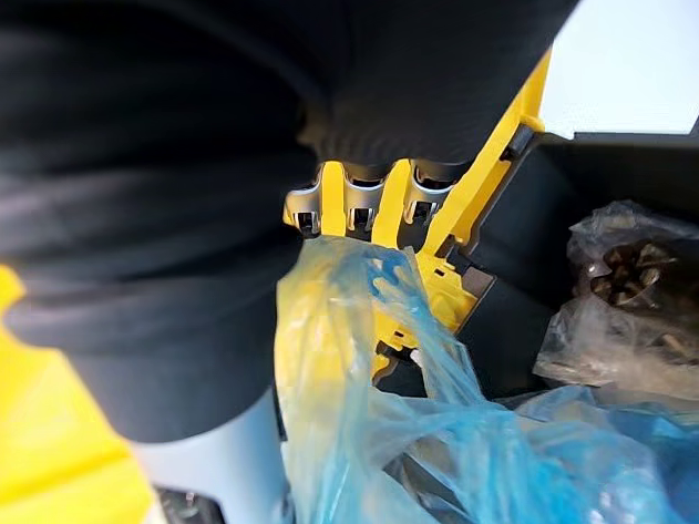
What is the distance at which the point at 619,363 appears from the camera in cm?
30.6

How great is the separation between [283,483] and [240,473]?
1.6 centimetres

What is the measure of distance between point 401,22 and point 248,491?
0.090 metres

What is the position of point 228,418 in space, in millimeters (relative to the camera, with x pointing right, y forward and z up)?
(-23, 60, -29)

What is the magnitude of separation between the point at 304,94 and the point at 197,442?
64mm

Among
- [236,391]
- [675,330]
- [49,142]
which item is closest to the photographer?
[49,142]

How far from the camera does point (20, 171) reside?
38 millimetres

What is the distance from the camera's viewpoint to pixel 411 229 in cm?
16.0

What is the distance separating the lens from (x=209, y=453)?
61 mm

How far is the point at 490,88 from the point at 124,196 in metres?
0.066

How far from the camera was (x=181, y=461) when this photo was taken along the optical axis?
0.060 meters

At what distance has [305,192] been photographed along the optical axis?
13.9 centimetres

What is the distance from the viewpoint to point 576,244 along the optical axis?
0.342m

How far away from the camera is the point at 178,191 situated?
4.4cm

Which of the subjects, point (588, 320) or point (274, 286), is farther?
point (588, 320)

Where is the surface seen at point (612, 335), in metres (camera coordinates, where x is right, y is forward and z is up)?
(0.242, 0.312, -0.068)

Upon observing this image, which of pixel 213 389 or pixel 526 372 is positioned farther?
pixel 526 372

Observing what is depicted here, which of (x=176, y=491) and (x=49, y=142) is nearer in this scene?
(x=49, y=142)

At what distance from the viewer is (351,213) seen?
0.156 meters

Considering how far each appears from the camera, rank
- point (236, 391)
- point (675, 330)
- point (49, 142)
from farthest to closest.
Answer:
1. point (675, 330)
2. point (236, 391)
3. point (49, 142)

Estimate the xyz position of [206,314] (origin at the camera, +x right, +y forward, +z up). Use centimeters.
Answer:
(-2.3, 5.2, -0.8)

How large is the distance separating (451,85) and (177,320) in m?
0.063

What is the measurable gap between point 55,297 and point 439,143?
8.0 centimetres
